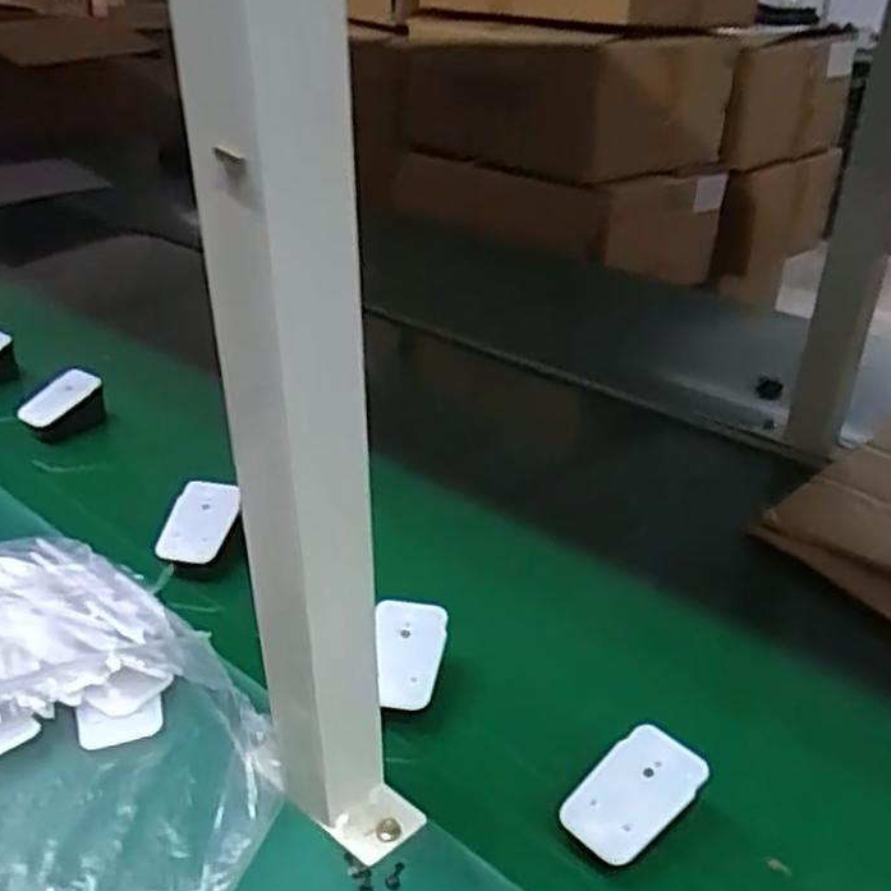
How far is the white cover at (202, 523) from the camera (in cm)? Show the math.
Opposite edges: (219, 483), (179, 564)
True size ≈ 6.3 cm
Size in pixels = √((219 − 179)² + (564 − 483)²) = 90 px
Focal length ≈ 900 px
Distance from the camera = focal length × true size ÷ size in pixels = 900 × 6.3 ÷ 90 = 63.0 cm
